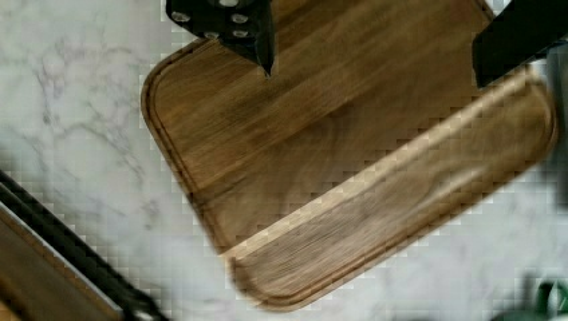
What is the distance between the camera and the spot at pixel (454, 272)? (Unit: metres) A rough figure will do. The camera is 0.46 m from the spot at pixel (454, 272).
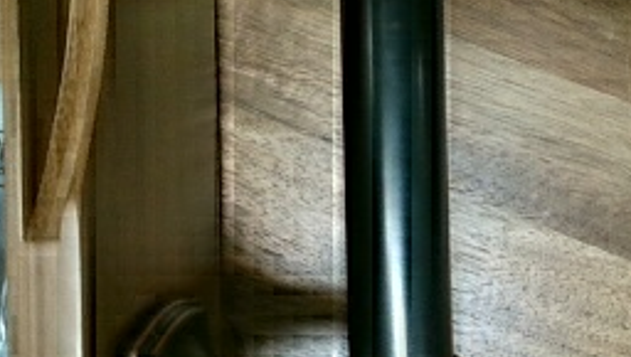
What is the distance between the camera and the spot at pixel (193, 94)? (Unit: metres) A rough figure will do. The camera is 0.20 m from the spot at pixel (193, 94).
